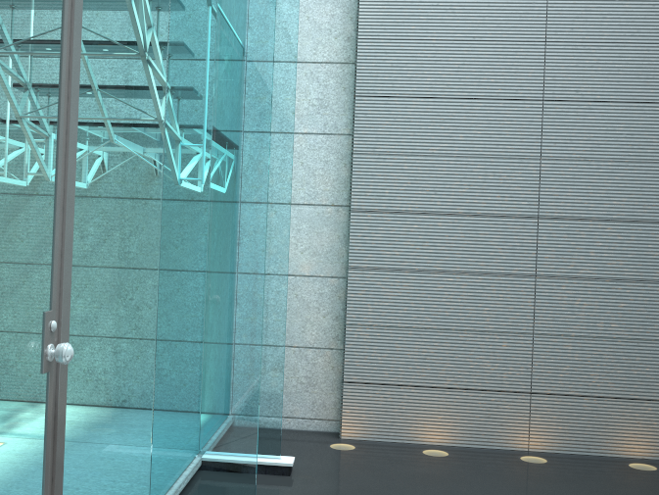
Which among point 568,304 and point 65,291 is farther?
point 568,304

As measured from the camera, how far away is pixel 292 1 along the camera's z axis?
156 inches

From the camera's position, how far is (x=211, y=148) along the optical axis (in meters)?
3.03

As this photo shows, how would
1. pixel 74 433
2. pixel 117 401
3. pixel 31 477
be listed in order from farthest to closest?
pixel 117 401, pixel 74 433, pixel 31 477

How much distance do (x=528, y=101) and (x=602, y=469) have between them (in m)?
1.91

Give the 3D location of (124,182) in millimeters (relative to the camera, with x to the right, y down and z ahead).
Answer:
(-613, -194, 2564)

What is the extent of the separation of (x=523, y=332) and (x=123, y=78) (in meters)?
2.89

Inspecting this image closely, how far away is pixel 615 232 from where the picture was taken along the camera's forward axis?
15.3 feet

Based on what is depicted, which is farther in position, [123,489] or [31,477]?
[123,489]

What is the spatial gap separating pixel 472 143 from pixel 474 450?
1.63 m

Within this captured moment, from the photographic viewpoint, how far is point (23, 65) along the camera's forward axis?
178cm

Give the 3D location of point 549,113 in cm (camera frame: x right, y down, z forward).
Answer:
(116, -71, 468)

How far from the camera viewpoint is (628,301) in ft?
15.3

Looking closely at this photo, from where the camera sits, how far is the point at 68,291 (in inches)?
81.8

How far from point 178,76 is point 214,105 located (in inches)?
6.5

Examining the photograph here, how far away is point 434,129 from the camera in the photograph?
4714 millimetres

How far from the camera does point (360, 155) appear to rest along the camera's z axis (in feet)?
15.5

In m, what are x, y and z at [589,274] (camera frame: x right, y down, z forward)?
(1.36, 0.14, 4.67)

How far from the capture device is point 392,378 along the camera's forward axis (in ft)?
15.5

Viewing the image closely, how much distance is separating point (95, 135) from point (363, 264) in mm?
2621

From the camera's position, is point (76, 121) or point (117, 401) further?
point (117, 401)

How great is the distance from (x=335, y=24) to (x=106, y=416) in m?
3.08

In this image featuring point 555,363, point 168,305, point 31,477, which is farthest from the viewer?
point 555,363
